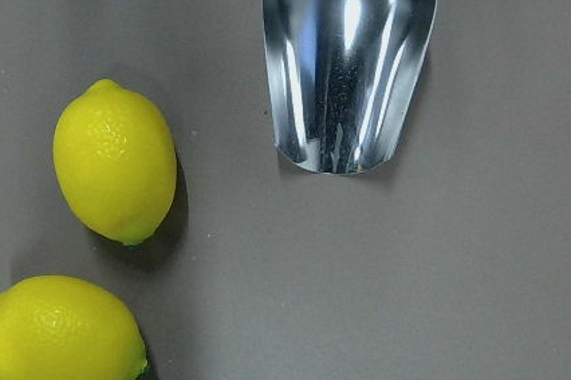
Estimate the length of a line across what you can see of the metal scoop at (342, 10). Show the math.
Real span ~ 9.8 cm
Edge pixels: (263, 10), (434, 10)
Apparent span = 434 - 263 = 171 px
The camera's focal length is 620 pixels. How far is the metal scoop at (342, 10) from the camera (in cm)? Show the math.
Distance = focal length * real span / apparent span = 620 * 9.8 / 171 = 35.5 cm
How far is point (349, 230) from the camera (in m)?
0.385
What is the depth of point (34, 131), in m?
0.390
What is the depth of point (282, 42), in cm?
35.6
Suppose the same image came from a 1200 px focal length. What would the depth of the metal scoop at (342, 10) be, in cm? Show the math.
Distance = focal length * real span / apparent span = 1200 * 9.8 / 171 = 68.8 cm
